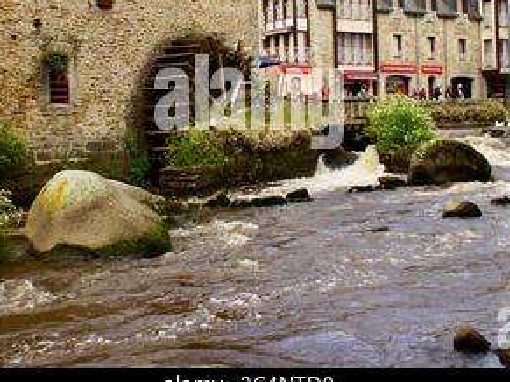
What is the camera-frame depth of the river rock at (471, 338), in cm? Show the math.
Edges: (452, 343), (490, 343)
Actual size parallel to the image plane ~ 28.1 cm
Apparent size = 490 - 452 = 38 px
Focal length ~ 670 px
Distance from the camera = focal length * actual size / apparent size = 670 * 28.1 / 38 = 495.4 cm
